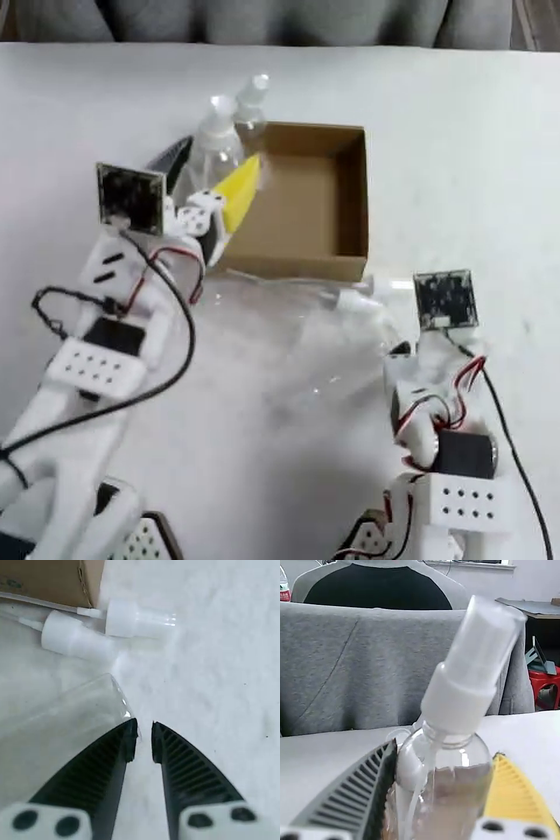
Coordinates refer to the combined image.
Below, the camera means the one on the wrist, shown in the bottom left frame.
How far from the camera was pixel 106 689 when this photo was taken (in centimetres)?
16.9

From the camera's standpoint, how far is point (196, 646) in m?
0.179

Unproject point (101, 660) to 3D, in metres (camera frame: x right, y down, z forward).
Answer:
(-0.024, -0.025, 0.168)

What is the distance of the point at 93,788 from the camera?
0.093 meters

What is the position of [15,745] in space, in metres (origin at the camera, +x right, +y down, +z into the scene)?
(-0.072, 0.027, 0.158)

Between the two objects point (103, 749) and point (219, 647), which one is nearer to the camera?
point (103, 749)

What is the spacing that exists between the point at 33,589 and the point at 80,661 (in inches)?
1.87

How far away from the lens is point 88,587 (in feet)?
0.487

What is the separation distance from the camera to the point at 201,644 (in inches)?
7.08

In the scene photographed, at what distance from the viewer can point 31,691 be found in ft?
0.547

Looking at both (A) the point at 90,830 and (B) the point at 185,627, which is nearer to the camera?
(A) the point at 90,830

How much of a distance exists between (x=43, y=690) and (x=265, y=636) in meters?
0.156

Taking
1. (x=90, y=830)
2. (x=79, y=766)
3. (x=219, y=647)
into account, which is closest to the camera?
(x=90, y=830)

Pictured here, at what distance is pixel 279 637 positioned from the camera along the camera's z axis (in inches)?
7.26

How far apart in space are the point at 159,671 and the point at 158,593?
0.059 metres

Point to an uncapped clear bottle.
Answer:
(41, 729)

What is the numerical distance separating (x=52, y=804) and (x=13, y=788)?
3.08 inches

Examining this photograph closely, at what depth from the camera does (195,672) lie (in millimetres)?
175
